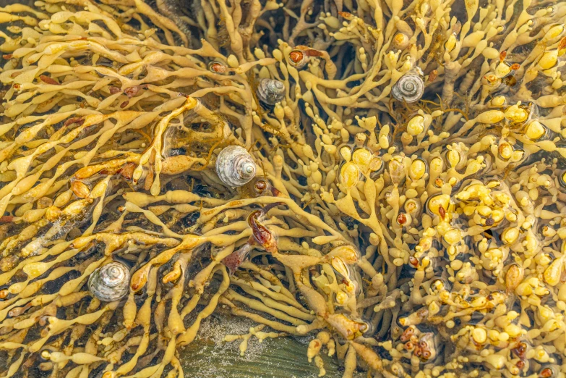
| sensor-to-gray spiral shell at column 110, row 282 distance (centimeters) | 30.7 |
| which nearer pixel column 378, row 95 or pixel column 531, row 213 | pixel column 531, row 213 |
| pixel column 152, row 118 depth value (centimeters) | 34.1 |
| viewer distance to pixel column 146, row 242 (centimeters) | 31.7 |
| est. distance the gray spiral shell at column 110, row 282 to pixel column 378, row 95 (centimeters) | 19.9 |
